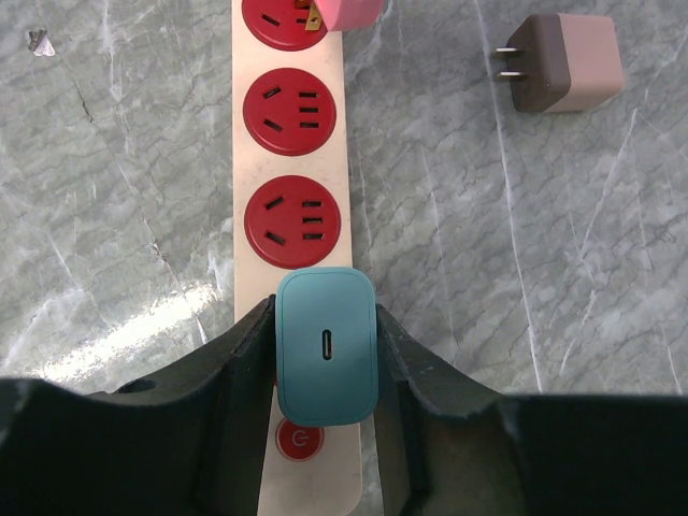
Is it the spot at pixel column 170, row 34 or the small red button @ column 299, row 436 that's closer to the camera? small red button @ column 299, row 436
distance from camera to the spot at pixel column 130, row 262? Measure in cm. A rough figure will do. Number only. 18
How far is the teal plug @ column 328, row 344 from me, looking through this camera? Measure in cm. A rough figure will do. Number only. 13
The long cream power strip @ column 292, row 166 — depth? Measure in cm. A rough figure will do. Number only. 17
